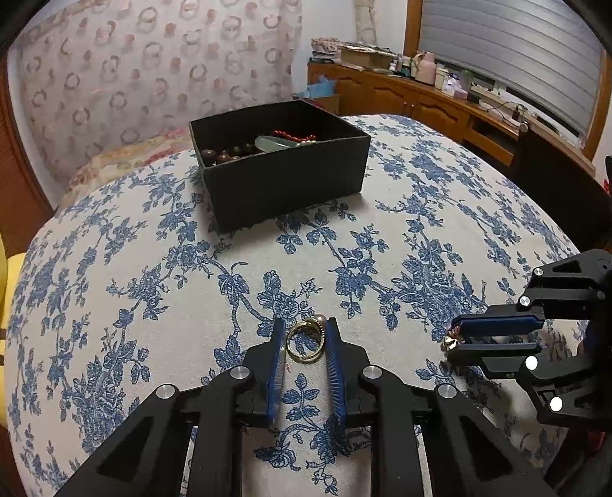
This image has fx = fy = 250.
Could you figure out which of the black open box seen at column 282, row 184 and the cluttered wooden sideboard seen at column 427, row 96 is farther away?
cluttered wooden sideboard
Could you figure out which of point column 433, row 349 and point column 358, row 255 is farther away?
point column 358, row 255
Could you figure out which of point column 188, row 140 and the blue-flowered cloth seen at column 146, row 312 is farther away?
point column 188, row 140
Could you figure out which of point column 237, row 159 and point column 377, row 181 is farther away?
point column 377, row 181
